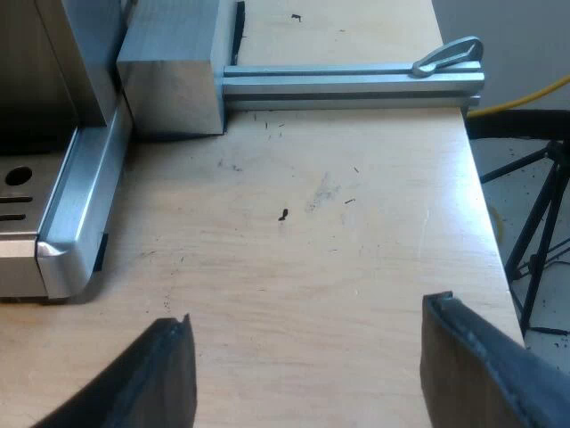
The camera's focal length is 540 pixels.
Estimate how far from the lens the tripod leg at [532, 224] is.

approximately 41.3 inches

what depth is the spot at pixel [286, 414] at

approximately 13.1 inches

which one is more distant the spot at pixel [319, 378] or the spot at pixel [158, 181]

the spot at pixel [158, 181]

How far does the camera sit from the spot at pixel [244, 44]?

approximately 23.1 inches

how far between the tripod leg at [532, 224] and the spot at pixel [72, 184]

approximately 35.5 inches

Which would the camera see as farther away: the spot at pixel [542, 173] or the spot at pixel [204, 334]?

the spot at pixel [542, 173]

